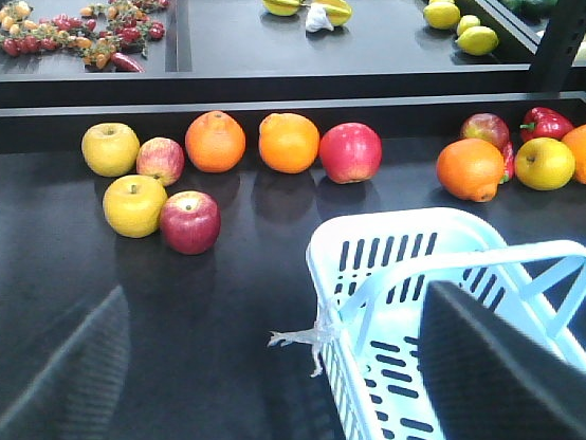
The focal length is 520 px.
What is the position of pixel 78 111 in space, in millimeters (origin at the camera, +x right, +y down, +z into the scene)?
(-325, -165, 781)

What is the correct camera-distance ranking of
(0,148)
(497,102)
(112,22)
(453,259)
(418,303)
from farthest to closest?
(112,22), (497,102), (0,148), (418,303), (453,259)

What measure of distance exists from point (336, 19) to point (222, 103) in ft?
1.447

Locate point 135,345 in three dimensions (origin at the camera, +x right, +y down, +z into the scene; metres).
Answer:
(-0.168, 0.134, 0.566)

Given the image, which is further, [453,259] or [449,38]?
[449,38]

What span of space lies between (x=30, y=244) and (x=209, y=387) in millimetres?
311

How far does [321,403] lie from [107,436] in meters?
0.206

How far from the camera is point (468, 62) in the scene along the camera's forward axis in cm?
114.1

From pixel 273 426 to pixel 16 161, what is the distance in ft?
1.843

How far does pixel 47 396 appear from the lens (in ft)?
0.271

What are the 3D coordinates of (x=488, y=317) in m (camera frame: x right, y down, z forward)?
(0.037, 0.018, 0.102)

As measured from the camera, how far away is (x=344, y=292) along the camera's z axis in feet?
1.955

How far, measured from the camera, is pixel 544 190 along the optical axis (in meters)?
0.829

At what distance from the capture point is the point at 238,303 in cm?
62.7

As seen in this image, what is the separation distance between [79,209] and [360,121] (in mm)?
462

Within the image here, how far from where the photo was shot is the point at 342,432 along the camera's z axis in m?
0.527

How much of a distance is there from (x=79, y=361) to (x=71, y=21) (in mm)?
1170

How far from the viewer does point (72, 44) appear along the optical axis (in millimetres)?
1040

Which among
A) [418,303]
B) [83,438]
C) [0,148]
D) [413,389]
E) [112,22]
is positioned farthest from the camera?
[112,22]

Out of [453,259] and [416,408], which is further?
[416,408]

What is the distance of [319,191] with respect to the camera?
0.791 metres

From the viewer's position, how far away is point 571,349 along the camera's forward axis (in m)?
0.449

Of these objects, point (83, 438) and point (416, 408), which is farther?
point (416, 408)
